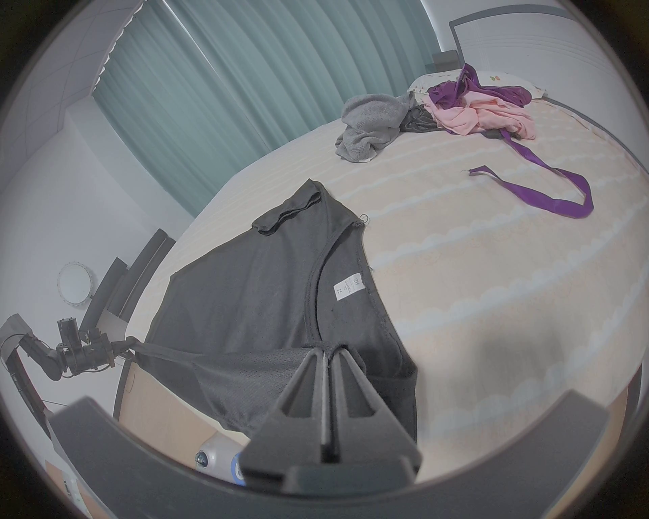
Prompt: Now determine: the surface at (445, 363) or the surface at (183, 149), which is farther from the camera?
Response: surface at (183, 149)

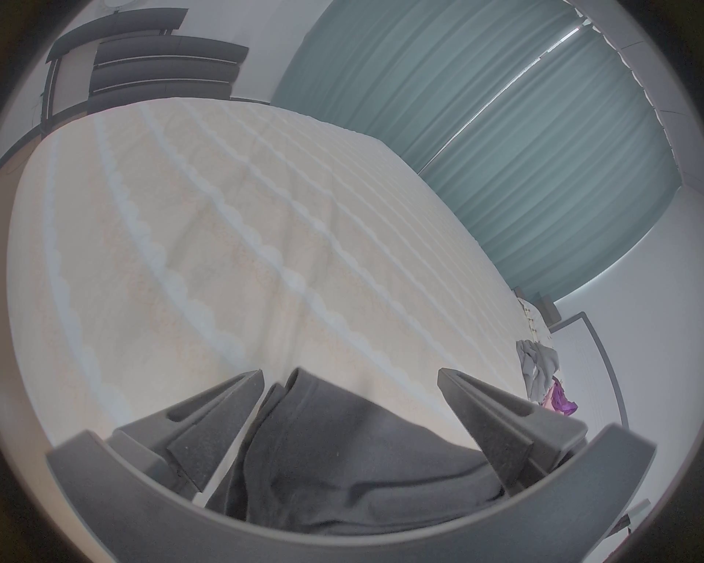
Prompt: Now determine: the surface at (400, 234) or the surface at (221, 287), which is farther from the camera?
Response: surface at (400, 234)

